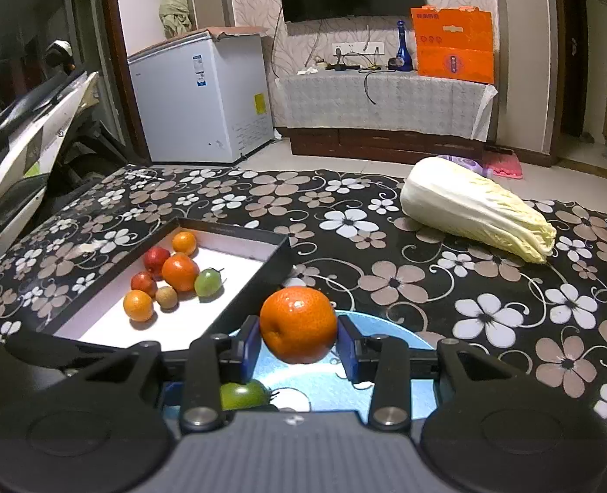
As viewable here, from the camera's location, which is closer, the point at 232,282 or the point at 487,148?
the point at 232,282

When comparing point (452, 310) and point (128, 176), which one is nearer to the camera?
point (452, 310)

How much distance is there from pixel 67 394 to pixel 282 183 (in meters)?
0.53

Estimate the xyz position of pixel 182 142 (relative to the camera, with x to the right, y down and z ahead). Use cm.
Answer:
(-81.9, -70.5, 201.3)

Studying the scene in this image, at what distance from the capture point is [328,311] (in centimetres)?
13.4

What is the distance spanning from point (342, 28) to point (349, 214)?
1889 mm

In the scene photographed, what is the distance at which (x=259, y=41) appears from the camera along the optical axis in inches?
74.03

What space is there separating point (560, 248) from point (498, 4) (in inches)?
72.48

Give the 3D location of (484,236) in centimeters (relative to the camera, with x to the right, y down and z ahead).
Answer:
(20.9, -1.1, 33.3)

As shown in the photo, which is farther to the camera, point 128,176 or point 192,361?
point 128,176

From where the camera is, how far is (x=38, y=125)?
830 millimetres

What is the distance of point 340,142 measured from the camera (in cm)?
181.8

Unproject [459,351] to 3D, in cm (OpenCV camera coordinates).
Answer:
(4.5, 3.0, 8.1)

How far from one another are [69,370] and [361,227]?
1.182 ft

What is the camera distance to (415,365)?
0.283ft

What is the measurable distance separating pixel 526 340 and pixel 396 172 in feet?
4.96

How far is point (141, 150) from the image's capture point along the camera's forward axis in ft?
7.05

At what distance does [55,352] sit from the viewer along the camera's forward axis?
130 millimetres

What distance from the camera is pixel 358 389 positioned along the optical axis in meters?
0.22

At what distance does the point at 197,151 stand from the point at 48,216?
1196mm

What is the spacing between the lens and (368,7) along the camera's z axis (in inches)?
60.90

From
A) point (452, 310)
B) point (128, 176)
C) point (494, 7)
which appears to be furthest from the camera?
point (494, 7)

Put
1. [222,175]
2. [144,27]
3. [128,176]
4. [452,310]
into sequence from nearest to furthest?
[452,310], [222,175], [128,176], [144,27]
